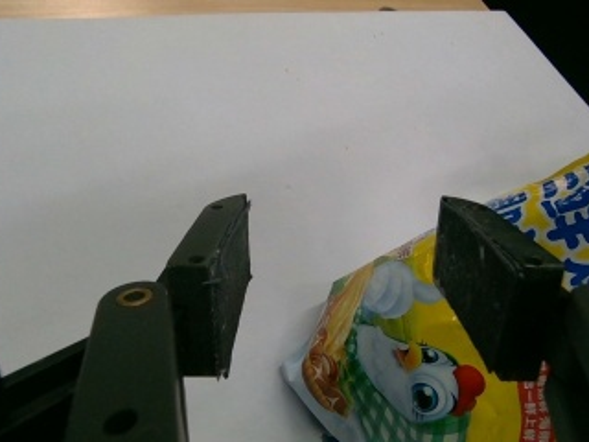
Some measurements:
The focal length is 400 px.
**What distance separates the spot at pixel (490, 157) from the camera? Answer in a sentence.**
In this image, the depth of the spot at pixel (490, 157) is roughly 38.1 cm.

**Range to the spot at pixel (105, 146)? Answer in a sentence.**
The spot at pixel (105, 146) lies at roughly 23.1 cm from the camera.

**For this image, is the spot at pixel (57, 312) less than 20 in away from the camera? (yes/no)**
Yes

